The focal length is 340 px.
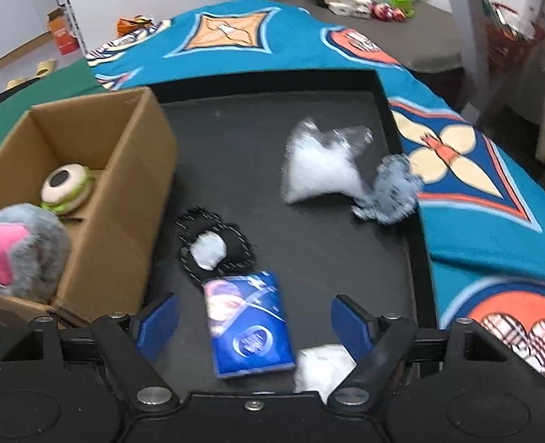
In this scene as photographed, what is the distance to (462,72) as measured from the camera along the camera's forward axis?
53.5 centimetres

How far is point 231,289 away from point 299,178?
0.370 ft

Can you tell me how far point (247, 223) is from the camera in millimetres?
297

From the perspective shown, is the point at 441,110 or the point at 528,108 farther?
the point at 528,108

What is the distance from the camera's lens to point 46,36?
191.7 cm

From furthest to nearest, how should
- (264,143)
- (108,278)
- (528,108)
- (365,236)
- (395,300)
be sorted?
1. (528,108)
2. (264,143)
3. (365,236)
4. (395,300)
5. (108,278)

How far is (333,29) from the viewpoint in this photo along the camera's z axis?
51.8cm

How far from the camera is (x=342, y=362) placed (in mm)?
202

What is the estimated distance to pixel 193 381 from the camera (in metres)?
0.22

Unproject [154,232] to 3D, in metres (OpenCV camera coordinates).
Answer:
(-0.097, 0.009, 0.265)

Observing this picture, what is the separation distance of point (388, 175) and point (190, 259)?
0.18 m

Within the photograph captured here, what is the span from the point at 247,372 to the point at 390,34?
66.6cm

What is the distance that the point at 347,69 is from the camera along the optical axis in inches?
14.38

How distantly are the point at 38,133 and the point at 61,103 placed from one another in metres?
0.06

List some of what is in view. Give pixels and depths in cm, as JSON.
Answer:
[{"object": "black tray", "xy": [290, 114], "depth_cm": 37.3}, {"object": "blue pack", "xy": [248, 323], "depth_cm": 22.3}]

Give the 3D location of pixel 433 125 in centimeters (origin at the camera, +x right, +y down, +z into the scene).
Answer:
(19.0, -11.2, 35.2)

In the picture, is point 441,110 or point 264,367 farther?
point 441,110

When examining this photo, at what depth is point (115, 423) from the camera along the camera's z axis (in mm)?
45
